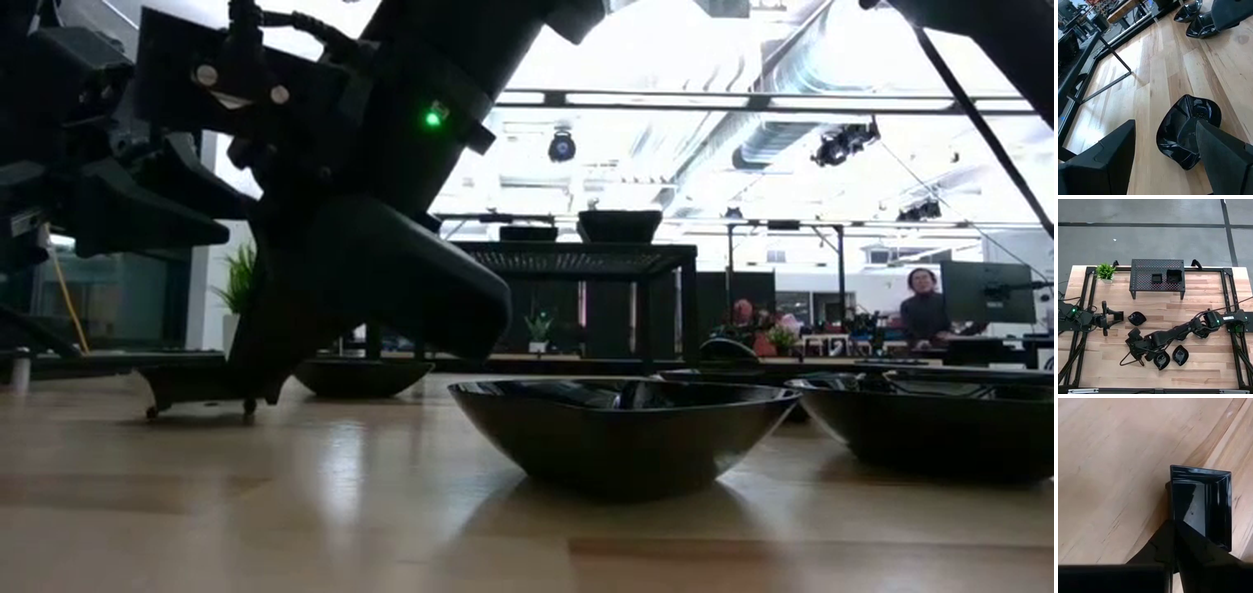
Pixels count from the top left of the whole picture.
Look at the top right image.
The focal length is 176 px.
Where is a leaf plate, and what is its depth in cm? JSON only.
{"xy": [1187, 127], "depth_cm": 24.2}
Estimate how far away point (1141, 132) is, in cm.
30.3
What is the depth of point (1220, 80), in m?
0.27
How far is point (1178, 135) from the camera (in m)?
0.24
